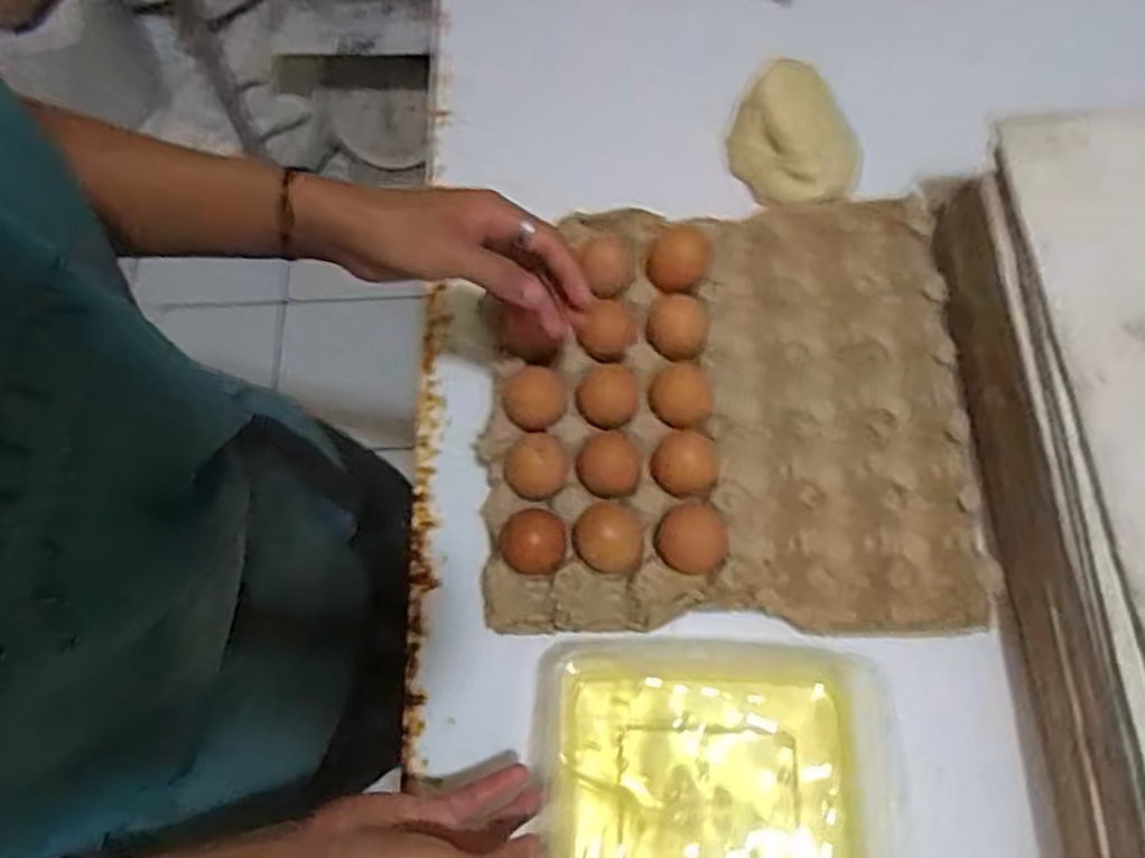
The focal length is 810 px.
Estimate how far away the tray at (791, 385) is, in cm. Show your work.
Endpoints: (477, 451), (972, 451)
Real size ~ 34.4 cm
Size in the image = 972 - 477 = 495 px
Depth = focal length * real size / size in the image = 810 * 34.4 / 495 = 56.3 cm
